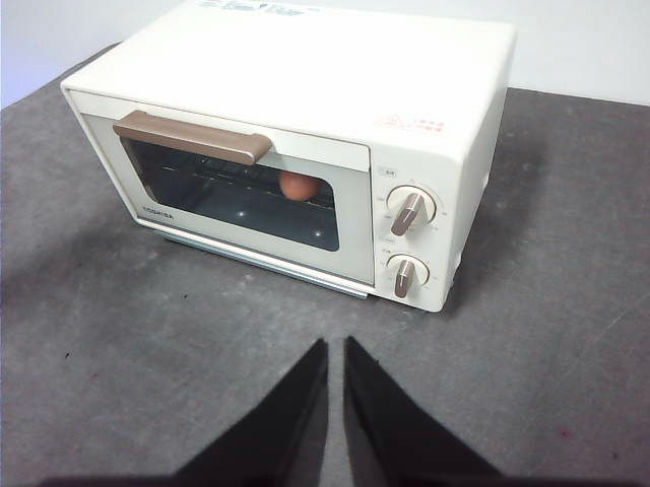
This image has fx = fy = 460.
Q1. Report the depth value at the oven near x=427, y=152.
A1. 11.7 inches

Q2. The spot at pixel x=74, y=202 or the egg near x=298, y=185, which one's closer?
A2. The egg near x=298, y=185

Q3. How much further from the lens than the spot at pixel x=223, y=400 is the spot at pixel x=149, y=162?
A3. 3.6 inches

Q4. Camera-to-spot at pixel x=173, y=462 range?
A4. 14.7 inches

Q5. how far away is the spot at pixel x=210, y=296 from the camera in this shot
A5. 19.1 inches

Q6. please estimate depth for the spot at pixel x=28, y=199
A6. 24.7 inches

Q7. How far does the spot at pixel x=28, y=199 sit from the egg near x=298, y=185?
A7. 17.4 inches

